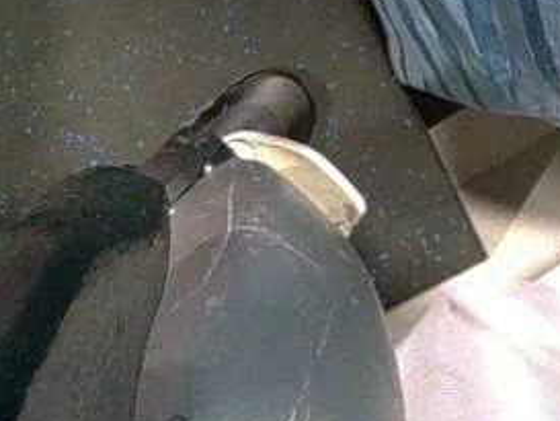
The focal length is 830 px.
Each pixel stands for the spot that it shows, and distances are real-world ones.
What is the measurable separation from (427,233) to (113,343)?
609 millimetres

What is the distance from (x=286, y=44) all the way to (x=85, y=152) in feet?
0.574

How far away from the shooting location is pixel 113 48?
0.619 meters

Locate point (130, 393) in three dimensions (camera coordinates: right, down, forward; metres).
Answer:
(-0.015, 0.019, 0.089)

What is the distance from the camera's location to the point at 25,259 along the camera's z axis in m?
0.073

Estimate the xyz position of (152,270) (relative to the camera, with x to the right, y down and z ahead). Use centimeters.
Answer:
(-1.4, 0.6, 9.3)

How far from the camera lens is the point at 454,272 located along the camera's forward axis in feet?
2.250

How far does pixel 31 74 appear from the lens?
624mm

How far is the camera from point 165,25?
61.4cm

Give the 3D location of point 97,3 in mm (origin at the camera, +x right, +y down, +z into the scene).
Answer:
(-135, -154, 609)

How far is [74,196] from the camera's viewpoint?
0.086 meters

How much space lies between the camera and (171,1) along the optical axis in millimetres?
609

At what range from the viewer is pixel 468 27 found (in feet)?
1.132

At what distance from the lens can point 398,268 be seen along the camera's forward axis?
0.683 metres

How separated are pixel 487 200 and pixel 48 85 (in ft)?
1.278

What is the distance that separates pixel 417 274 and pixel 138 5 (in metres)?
0.309

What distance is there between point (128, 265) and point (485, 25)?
0.285 metres

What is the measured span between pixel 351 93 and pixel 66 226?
0.568m
